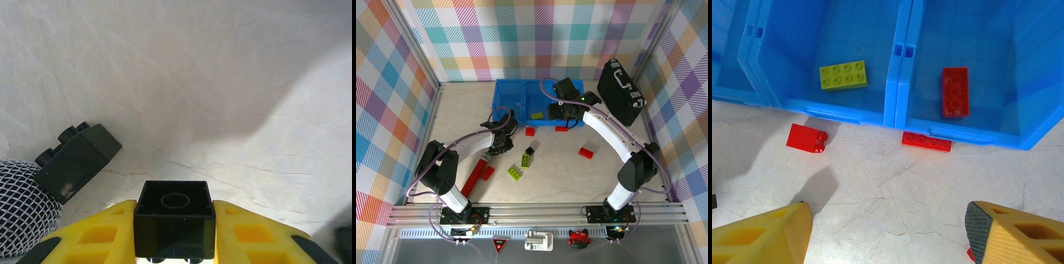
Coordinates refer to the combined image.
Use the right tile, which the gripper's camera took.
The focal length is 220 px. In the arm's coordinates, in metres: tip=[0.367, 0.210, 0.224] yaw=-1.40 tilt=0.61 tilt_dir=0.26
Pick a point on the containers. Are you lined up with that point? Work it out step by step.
Containers: at (896, 105)
Going straight down, the gripper lands at: (897, 180)
Error right in the image ~ 0.002 m
Error up in the image ~ 0.082 m
Image right, in the arm's axes = (cos(yaw), sin(yaw)) = (cos(-1.40), sin(-1.40)) = (0.170, -0.985)
Image up, in the arm's axes = (-sin(yaw), cos(yaw)) = (0.985, 0.170)
Move = error right * image right + error up * image up = 0.002 * (0.170, -0.985) + 0.082 * (0.985, 0.170) = (0.081, 0.012) m
New position = tip + move = (0.367, 0.210) + (0.081, 0.012) = (0.448, 0.222) m
Length of the move = sqrt(0.081**2 + 0.012**2) = 0.082 m
Lined up (within 0.02 m)? 0.082 >= 0.02, so no
